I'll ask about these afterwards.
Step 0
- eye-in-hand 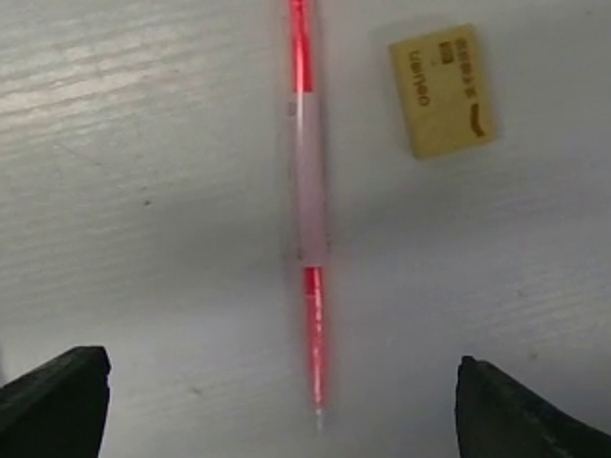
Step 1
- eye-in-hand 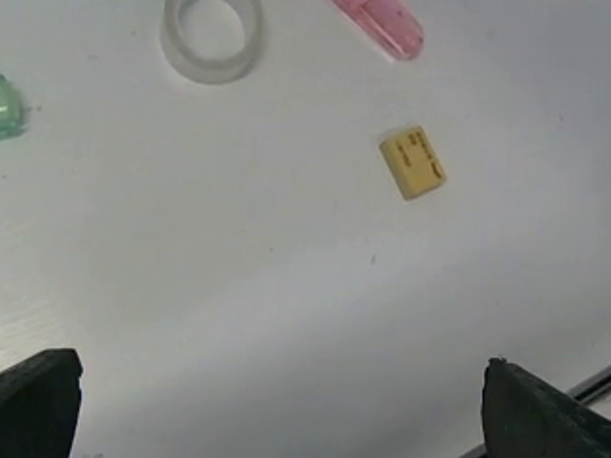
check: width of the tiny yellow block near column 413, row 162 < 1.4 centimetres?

No.

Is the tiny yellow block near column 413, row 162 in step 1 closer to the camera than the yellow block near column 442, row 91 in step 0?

No.

